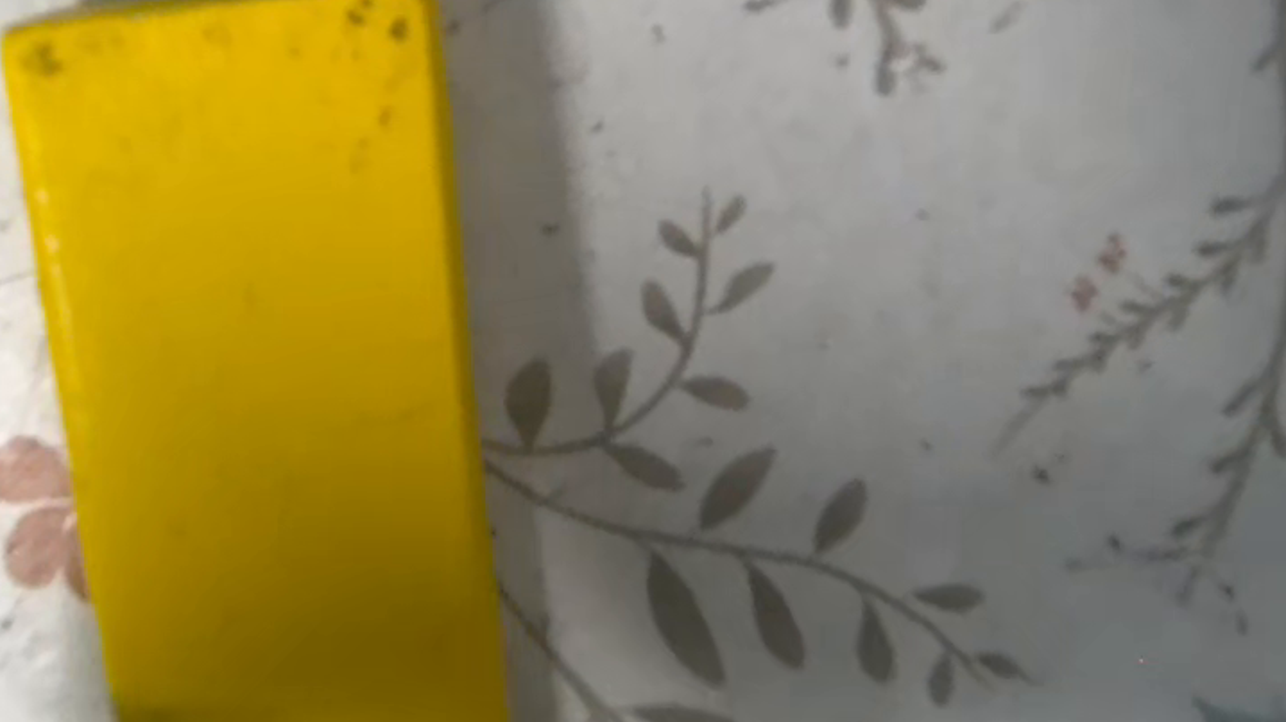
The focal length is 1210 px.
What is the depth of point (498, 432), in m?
0.10
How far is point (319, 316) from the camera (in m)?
0.08
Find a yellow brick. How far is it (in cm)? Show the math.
Pixel: (231, 135)
Opposite edges: (95, 604), (489, 563)
Size in the image = sqrt((489 - 95)^2 + (604 - 563)^2) = 396 px
Physical size: about 2.9 cm
Distance from the camera = focal length * physical size / size in the image = 1210 * 2.9 / 396 = 8.9 cm
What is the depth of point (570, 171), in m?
0.10
